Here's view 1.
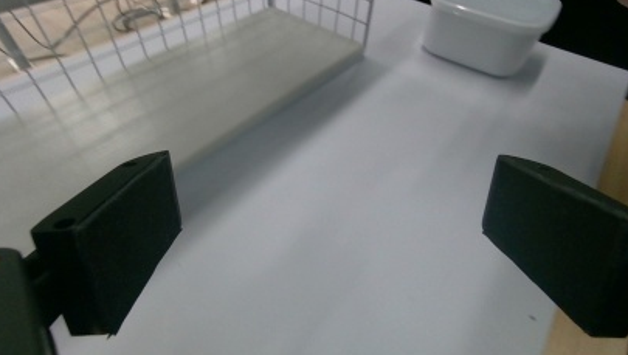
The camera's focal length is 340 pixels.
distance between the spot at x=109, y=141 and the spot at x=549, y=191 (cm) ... 28.9
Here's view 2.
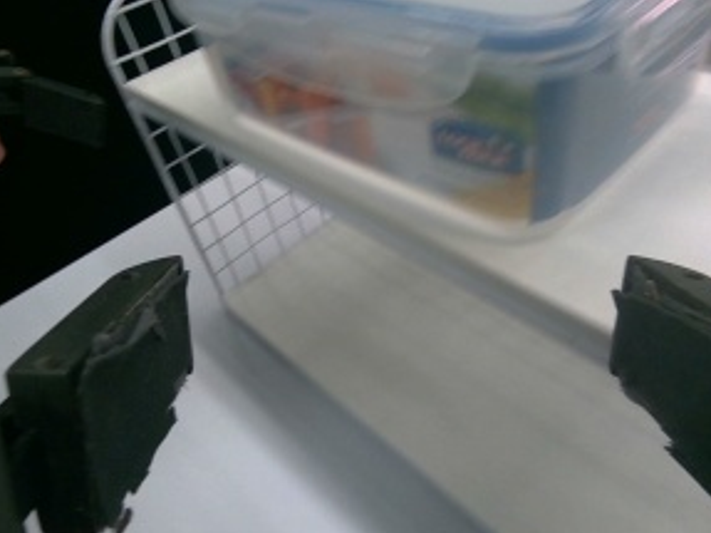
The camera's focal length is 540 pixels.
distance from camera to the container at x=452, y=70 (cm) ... 13.7
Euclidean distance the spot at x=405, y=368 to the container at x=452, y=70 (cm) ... 25.7
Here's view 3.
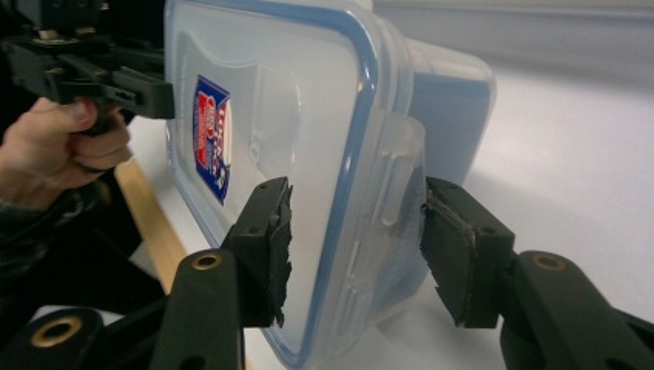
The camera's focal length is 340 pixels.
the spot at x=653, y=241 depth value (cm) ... 12.2
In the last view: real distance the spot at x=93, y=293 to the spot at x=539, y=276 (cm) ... 54.3
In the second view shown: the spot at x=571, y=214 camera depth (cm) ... 16.4
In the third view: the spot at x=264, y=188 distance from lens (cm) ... 9.1
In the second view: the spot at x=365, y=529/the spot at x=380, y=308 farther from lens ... spot at x=380, y=308
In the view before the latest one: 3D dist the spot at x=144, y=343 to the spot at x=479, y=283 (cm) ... 11.3
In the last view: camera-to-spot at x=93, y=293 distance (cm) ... 45.1
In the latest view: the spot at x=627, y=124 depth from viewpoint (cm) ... 14.2
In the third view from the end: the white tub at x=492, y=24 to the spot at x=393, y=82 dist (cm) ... 11.3
